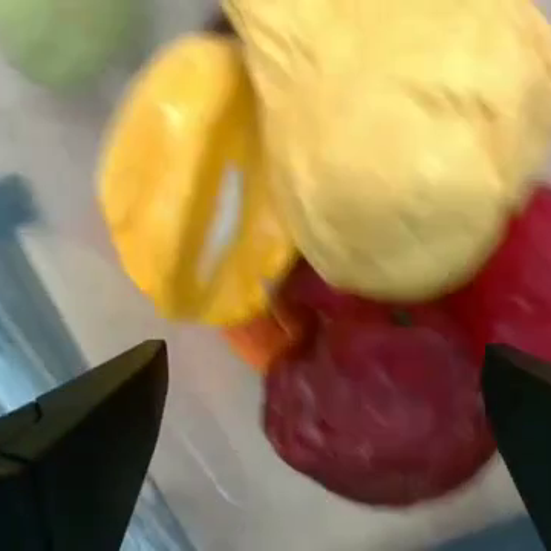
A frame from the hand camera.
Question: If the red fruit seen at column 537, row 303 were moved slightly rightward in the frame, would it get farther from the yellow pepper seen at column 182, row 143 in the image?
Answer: yes

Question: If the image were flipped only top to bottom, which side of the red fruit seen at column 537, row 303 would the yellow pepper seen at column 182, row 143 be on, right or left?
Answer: left

